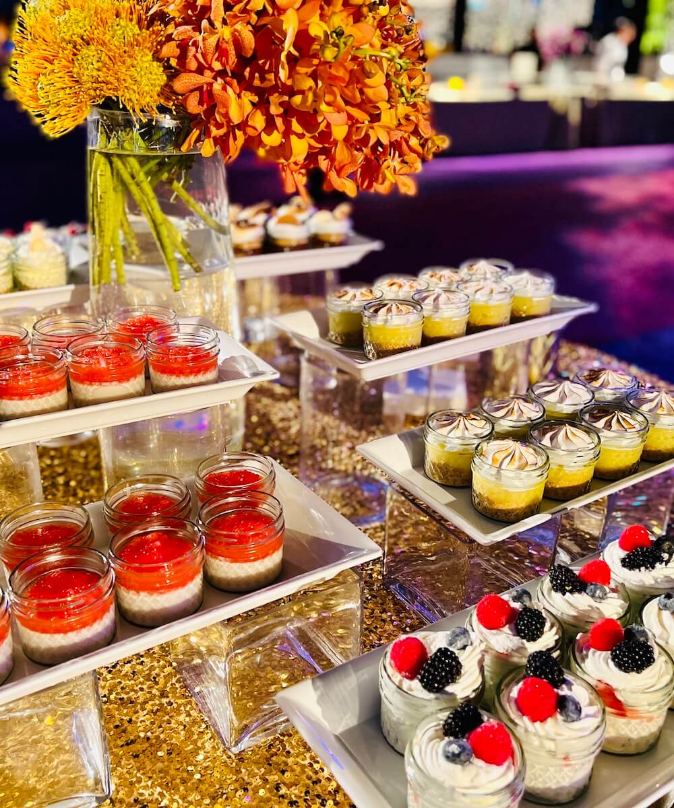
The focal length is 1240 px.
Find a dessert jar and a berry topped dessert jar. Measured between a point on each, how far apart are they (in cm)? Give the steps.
Dessert jar: pixel (426, 682), depth ≈ 76.2 cm
Berry topped dessert jar: pixel (552, 727), depth ≈ 74.2 cm
Difference across the image ≈ 7.8 cm
Depth difference = 76.2 - 74.2 = 2.0 cm
Distance = √(difference across the image² + depth difference²) = √(7.8² + 2.0²) = 8.1 cm
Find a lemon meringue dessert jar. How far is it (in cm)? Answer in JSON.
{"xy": [508, 478], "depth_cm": 84.8}
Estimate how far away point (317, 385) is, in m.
1.220
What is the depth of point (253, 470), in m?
0.888
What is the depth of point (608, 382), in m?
1.000
